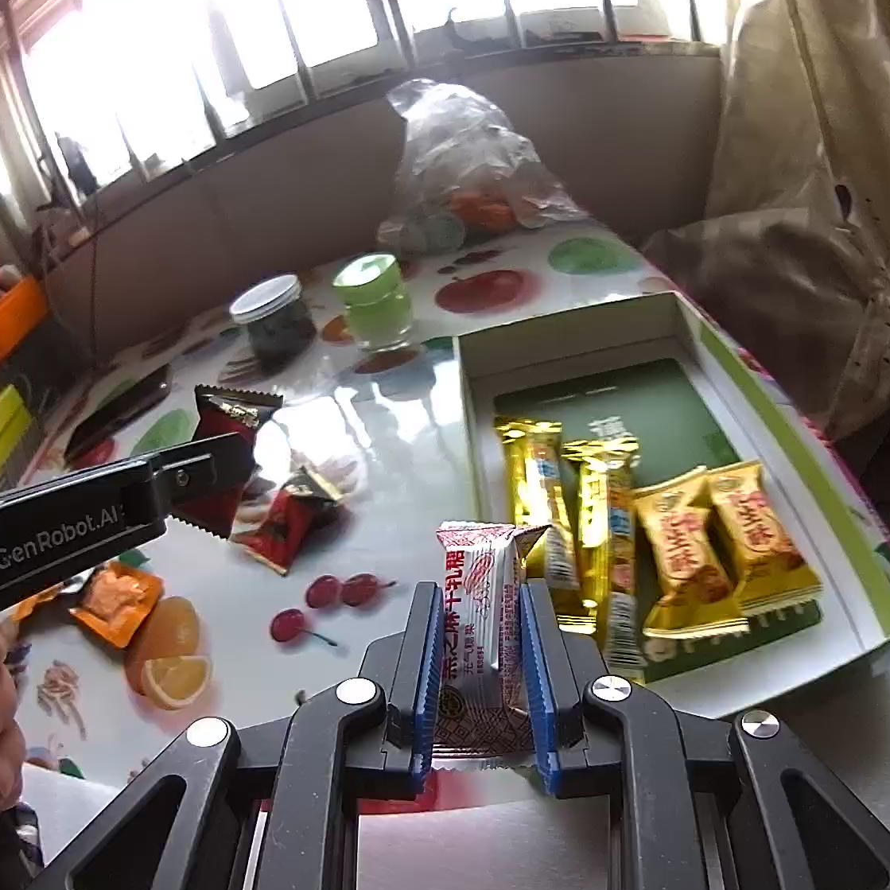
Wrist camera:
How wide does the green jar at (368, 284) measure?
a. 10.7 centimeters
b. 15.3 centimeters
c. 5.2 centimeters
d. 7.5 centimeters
c
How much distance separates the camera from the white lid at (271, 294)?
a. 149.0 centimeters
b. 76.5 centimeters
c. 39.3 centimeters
c
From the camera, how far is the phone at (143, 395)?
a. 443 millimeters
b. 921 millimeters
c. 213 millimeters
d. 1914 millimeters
a
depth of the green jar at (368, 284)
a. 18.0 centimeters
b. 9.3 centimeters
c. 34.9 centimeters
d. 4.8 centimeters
c
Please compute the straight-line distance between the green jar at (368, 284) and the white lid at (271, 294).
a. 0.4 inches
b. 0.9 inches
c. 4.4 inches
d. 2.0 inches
c
